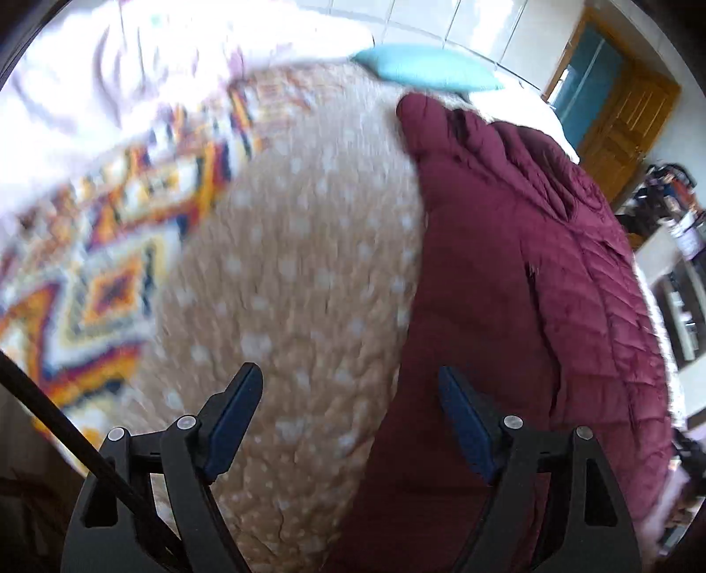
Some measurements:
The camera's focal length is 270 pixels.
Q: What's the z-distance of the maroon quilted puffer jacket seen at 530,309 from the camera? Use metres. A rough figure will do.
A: 0.18 m
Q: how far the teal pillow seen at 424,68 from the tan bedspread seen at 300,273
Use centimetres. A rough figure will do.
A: 77 cm
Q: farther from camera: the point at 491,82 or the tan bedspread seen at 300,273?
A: the point at 491,82
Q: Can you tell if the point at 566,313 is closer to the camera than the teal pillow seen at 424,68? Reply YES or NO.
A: YES
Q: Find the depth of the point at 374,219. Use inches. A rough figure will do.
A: 9 in
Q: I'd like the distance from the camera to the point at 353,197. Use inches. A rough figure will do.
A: 9 in
